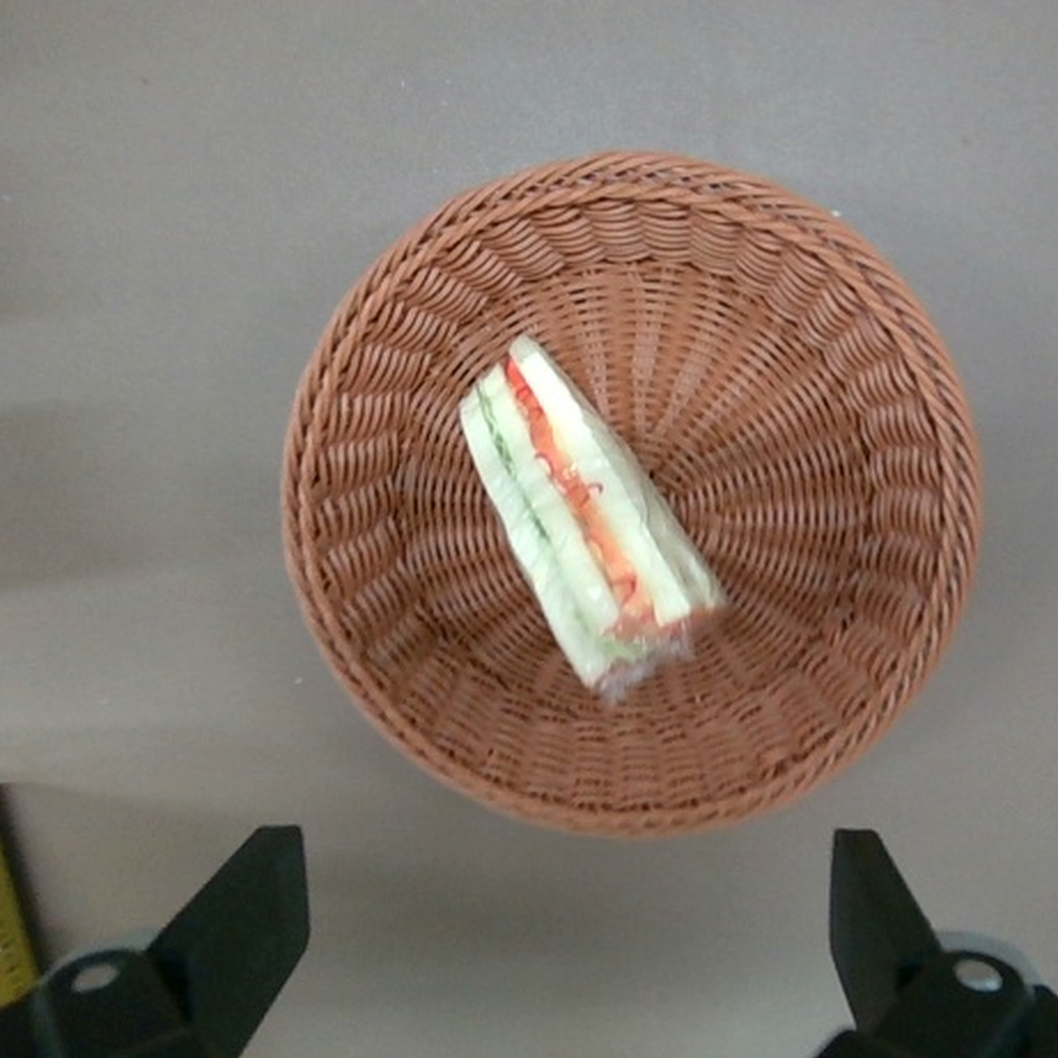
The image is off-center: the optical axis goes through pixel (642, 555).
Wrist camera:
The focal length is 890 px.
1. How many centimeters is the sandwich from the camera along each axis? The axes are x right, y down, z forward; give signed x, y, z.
(-2.1, -1.2, 32.6)
